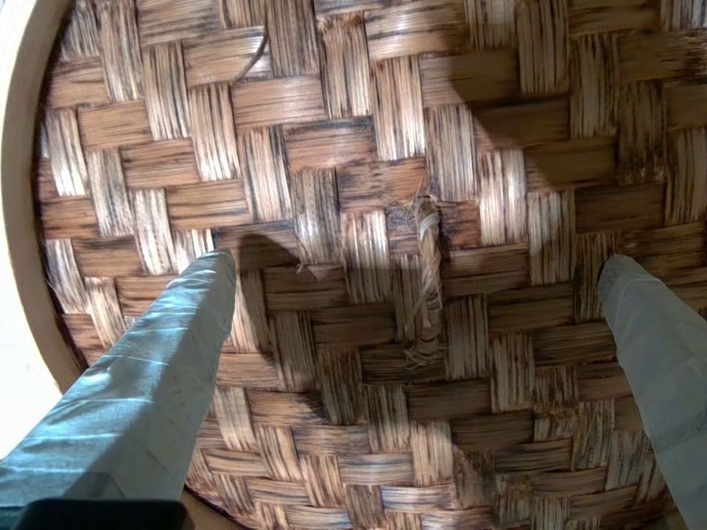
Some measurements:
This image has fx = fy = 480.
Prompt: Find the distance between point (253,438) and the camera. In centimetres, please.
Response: 16.4 cm

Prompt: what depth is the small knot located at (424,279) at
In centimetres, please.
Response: 13.6 cm

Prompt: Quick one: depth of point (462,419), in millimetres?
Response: 148 mm

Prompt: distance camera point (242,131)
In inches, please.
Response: 5.3 in

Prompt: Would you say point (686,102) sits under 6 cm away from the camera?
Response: no

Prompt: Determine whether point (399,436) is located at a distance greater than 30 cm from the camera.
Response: no

